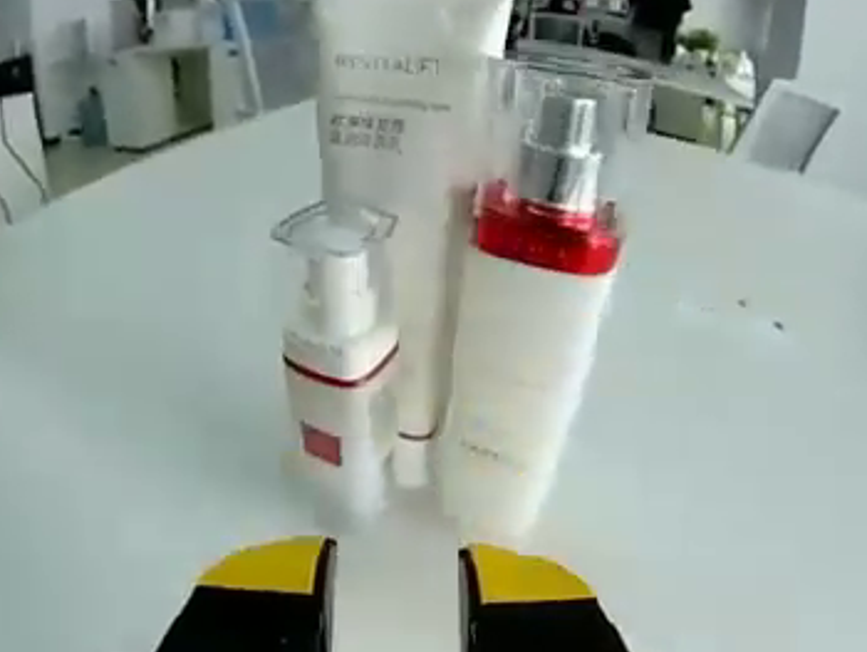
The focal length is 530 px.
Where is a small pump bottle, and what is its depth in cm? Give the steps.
Location: (338, 373)
Opposite edges: (283, 361), (397, 357)
Size in the image = √((397 - 283)² + (361 - 357)²) = 114 px
Physical size ≈ 3.2 cm
Distance = focal length · physical size / size in the image = 530 · 3.2 / 114 = 14.9 cm
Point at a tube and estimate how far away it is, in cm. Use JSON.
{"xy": [409, 154], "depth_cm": 13.2}
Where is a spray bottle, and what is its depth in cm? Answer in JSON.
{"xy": [528, 333], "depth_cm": 12.8}
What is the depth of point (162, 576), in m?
0.164
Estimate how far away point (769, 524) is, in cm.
17.3
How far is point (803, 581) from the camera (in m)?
0.145
